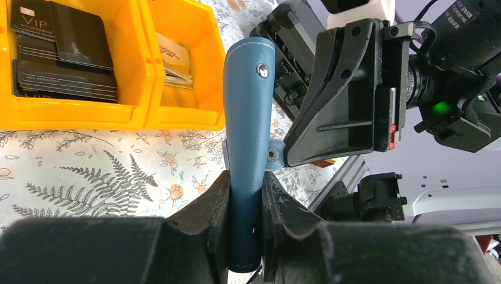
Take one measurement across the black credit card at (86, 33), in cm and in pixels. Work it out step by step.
True size ~ 5.7 cm
Endpoints: (55, 39), (104, 30)
Apparent size = sqrt((104 - 55)**2 + (39 - 30)**2) = 50 px
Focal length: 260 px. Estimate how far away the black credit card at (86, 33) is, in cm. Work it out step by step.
Distance from the camera = focal length * true size / apparent size = 260 * 5.7 / 50 = 29.6 cm
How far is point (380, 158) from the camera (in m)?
0.77
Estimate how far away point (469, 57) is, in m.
0.21
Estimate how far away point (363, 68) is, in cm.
19.5
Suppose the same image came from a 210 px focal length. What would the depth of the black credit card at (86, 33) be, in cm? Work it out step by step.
Distance from the camera = focal length * true size / apparent size = 210 * 5.7 / 50 = 23.9 cm
